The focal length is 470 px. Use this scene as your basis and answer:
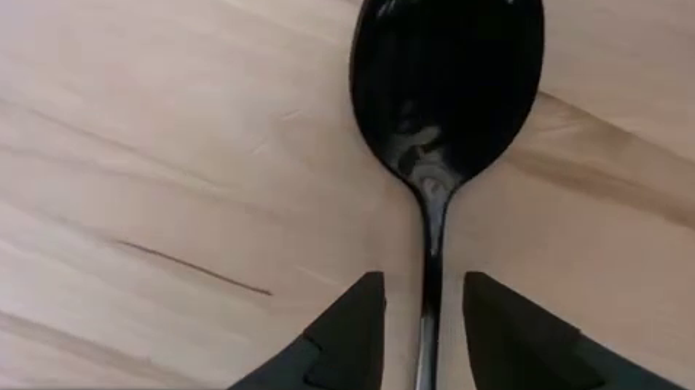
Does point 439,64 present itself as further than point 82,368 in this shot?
No

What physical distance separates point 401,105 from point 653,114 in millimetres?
57

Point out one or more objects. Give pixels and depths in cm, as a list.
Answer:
- dark spoon (446, 54): 9.5 cm

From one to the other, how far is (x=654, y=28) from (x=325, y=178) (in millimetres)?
79

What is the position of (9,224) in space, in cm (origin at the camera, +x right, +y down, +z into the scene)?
(-7.6, 0.7, 11.1)

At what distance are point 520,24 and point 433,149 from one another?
3.1 centimetres

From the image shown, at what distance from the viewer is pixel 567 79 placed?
0.100 metres

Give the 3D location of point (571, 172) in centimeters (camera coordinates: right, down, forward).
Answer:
(5.1, -0.5, 10.3)

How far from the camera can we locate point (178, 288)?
0.113 metres

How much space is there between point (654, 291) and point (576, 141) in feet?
0.141

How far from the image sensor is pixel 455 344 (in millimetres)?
113

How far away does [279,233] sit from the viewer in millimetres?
109

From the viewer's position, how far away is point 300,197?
0.107m

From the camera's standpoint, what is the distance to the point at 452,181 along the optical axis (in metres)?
0.101

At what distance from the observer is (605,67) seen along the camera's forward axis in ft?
0.325

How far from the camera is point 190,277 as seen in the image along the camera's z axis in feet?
0.367
